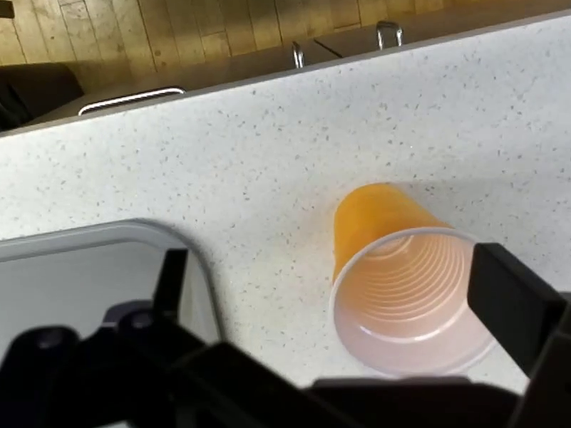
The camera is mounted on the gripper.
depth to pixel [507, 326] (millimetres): 147
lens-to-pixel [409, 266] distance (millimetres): 350
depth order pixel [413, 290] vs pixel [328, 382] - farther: pixel [413, 290]
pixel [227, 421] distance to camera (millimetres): 84
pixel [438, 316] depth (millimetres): 315
